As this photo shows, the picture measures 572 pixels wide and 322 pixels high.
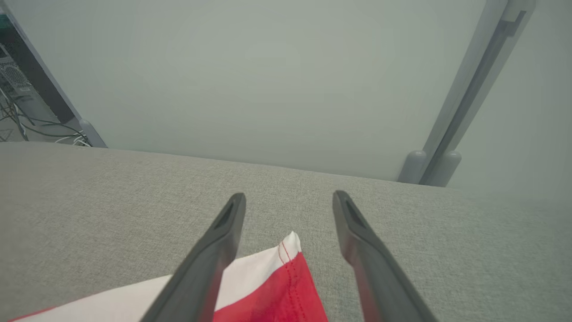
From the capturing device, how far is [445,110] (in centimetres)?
39.4

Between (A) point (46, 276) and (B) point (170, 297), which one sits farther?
(A) point (46, 276)

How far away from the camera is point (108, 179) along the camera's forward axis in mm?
256

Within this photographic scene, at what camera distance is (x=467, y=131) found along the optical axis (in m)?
0.411

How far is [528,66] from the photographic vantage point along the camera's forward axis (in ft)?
1.045

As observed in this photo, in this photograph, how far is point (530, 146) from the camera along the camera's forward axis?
0.397 m

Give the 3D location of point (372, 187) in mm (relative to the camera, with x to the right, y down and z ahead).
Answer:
(92, 8, 233)

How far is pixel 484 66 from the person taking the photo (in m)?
0.336

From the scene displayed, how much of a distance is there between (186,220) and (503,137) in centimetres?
55.3

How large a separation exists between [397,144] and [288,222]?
372 millimetres

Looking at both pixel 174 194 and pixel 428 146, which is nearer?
pixel 174 194

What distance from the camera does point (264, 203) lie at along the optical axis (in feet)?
0.706

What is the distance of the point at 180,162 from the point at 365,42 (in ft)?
1.048

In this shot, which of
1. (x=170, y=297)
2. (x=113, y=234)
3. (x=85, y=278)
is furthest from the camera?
(x=113, y=234)

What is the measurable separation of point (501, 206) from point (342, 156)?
312 mm

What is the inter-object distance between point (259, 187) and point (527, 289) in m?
0.225

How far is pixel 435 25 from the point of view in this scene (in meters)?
0.310

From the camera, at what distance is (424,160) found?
1.554 feet

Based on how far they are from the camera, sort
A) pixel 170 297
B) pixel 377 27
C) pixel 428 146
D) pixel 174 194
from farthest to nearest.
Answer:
1. pixel 428 146
2. pixel 377 27
3. pixel 174 194
4. pixel 170 297

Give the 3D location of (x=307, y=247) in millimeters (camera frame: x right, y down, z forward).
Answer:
(17, 54, 175)

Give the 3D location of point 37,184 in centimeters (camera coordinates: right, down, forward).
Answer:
(-30.1, 0.6, 25.5)

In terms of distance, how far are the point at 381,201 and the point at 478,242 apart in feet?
0.264

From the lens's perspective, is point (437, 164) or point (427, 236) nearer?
point (427, 236)
